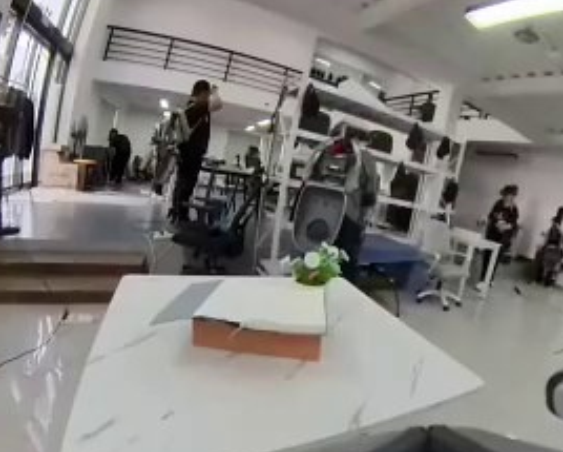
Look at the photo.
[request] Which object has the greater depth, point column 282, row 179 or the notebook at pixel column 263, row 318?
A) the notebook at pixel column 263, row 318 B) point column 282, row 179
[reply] B) point column 282, row 179
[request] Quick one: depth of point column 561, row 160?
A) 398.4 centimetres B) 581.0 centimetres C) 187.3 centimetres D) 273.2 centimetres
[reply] A) 398.4 centimetres
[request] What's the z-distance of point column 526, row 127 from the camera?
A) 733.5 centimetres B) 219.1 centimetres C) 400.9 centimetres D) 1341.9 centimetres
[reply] C) 400.9 centimetres
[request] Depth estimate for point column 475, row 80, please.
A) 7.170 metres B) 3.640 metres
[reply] B) 3.640 metres
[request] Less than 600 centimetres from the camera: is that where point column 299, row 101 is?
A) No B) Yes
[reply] B) Yes
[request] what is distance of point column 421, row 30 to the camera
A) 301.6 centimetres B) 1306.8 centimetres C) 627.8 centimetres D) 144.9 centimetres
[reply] A) 301.6 centimetres
